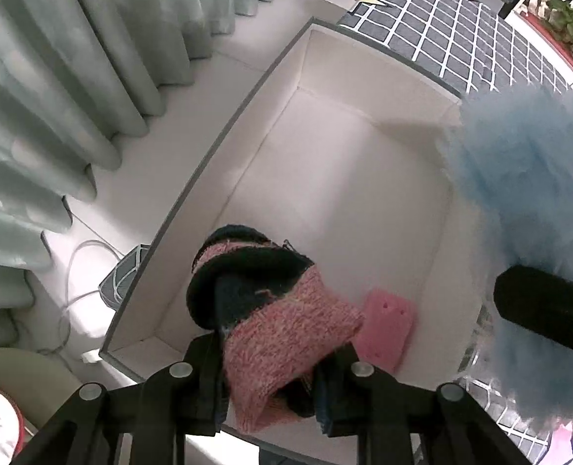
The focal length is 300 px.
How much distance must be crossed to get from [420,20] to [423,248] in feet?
1.140

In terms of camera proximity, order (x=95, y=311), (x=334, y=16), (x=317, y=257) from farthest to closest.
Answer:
(x=334, y=16)
(x=95, y=311)
(x=317, y=257)

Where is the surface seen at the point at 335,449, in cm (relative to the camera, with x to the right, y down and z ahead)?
(3.3, 13.7, 15.4)

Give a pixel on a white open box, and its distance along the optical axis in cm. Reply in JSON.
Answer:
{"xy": [346, 166], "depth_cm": 26.9}

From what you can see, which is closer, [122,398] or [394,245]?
[122,398]

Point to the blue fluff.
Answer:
[534, 206]

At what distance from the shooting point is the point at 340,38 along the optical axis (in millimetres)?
202

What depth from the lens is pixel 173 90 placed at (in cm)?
85.6

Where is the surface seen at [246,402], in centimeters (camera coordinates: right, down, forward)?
(-0.9, 4.1, 6.4)

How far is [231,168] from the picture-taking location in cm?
21.1

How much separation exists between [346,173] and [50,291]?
89.5cm

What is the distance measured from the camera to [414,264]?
258mm

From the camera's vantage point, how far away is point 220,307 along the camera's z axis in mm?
81

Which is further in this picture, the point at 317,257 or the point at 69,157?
the point at 69,157

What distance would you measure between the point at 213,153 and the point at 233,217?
9.3cm

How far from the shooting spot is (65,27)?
35.5 cm

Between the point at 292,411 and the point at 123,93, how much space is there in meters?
0.803

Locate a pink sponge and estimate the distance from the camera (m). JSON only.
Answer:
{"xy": [385, 335], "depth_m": 0.224}

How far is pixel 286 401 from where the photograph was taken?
7.4 cm

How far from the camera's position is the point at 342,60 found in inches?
8.83
